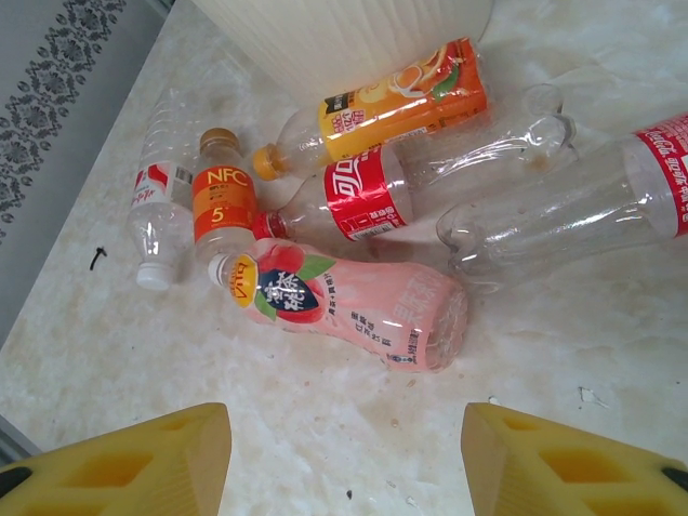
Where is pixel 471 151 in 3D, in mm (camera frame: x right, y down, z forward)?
(88, -73, 295)

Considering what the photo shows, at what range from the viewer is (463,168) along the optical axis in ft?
0.99

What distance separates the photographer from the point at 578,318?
0.842ft

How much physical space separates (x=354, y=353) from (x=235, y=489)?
14.1 cm

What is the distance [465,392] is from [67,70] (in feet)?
2.38

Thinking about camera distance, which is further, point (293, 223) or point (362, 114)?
point (293, 223)

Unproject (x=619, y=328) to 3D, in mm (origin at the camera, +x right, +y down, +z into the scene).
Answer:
(160, 41, 245)

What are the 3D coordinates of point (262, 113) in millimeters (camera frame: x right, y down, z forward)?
(-91, -162, 476)

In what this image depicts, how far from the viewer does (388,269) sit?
258mm

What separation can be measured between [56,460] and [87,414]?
17.70 inches

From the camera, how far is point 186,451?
0.229ft

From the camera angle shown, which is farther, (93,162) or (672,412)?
(93,162)

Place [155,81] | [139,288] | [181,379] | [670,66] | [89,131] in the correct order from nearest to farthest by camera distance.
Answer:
[670,66] < [181,379] < [139,288] < [155,81] < [89,131]

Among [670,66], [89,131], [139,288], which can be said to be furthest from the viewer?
[89,131]

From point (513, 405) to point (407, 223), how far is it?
138 mm

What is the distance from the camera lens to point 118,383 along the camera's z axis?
0.43 m

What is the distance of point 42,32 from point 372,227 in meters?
0.63

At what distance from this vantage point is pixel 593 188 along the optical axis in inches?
8.99

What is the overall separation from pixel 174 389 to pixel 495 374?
0.933 ft

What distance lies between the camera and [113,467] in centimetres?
7.0

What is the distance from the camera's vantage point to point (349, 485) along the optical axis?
0.933 feet

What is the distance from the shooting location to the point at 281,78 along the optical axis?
14.29 inches

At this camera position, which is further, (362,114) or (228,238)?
(228,238)
